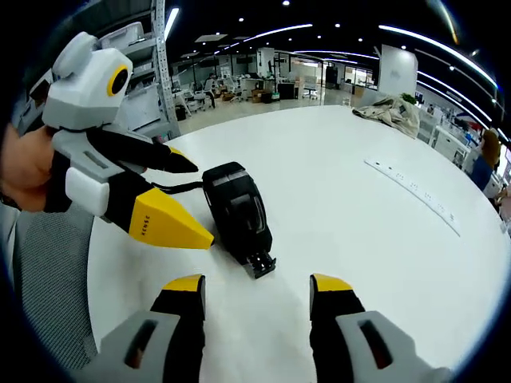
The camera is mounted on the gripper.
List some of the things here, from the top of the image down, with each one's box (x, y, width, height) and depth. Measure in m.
- office chair: [226, 77, 22, 25]; 4.299 m
- white storage box: [116, 84, 44, 46]; 0.765 m
- office chair: [194, 85, 20, 26]; 3.922 m
- cardboard box: [252, 89, 13, 14]; 3.993 m
- office chair: [182, 89, 18, 23]; 3.719 m
- black stapler: [203, 162, 73, 116]; 0.143 m

